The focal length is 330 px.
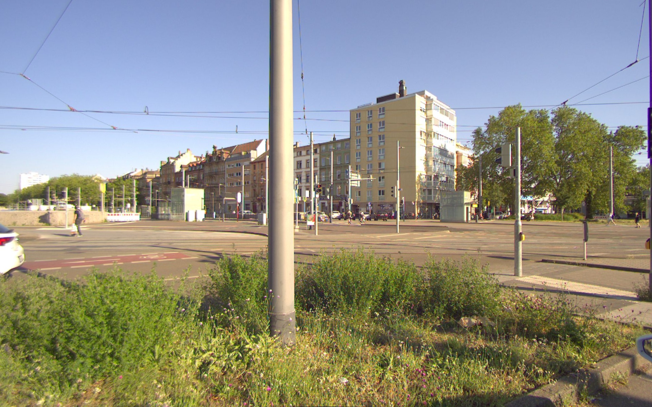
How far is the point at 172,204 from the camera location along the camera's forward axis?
1778 inches

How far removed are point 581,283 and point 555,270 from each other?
1.47m

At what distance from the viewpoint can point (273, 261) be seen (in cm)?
943

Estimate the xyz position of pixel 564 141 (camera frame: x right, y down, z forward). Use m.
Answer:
(39.18, -10.36, 55.55)

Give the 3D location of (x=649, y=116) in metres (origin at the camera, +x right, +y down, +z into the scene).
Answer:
(5.22, -1.41, 5.44)

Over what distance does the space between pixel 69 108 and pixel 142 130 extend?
5.69 m

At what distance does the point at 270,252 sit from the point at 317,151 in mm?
69347

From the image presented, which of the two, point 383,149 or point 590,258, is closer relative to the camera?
point 590,258

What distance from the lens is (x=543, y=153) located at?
53.9 m

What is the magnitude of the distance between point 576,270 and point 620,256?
10.0ft

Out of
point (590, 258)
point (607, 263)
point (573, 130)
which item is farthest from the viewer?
point (573, 130)

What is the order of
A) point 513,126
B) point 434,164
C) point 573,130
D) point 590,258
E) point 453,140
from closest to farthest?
point 513,126
point 590,258
point 573,130
point 434,164
point 453,140

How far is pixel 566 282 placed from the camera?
705 centimetres

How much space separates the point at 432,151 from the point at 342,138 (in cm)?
1997

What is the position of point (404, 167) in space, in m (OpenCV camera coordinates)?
(14.59, -7.13, 64.27)

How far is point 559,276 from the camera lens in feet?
25.6

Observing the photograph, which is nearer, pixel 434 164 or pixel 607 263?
pixel 607 263

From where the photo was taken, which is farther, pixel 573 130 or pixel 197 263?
pixel 573 130

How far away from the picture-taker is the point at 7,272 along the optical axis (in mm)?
6376

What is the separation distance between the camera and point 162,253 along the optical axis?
37.0ft

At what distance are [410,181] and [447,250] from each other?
52.7 meters

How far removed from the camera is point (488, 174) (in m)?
68.3

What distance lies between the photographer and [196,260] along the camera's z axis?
9797mm
